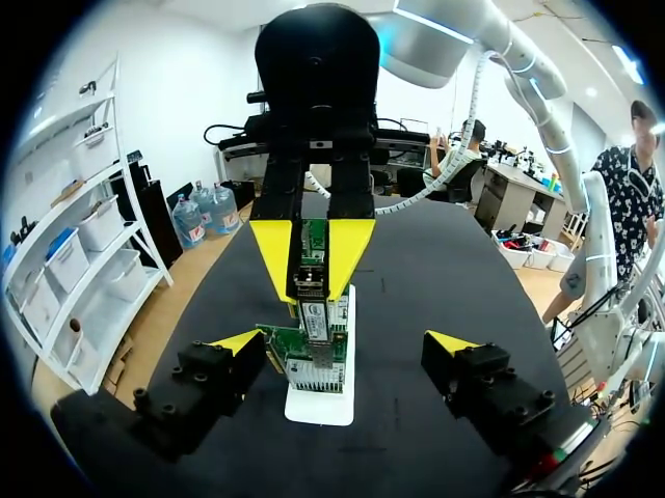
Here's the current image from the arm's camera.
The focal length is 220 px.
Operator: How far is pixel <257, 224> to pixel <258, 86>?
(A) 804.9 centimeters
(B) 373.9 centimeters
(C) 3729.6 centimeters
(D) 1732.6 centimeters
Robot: B
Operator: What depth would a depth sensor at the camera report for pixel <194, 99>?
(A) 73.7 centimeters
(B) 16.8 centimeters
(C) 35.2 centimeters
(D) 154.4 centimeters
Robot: D
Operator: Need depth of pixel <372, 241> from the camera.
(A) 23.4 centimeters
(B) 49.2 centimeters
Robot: B
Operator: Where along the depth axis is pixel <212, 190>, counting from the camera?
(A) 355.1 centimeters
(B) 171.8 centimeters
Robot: B
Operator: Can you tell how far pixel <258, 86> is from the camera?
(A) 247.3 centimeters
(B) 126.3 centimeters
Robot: A
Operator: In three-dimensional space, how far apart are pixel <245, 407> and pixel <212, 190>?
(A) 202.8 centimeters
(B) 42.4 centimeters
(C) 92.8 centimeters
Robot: A
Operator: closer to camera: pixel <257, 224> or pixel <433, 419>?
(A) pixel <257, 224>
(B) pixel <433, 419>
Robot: A
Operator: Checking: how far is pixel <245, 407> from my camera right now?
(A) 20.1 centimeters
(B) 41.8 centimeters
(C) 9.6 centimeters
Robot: A
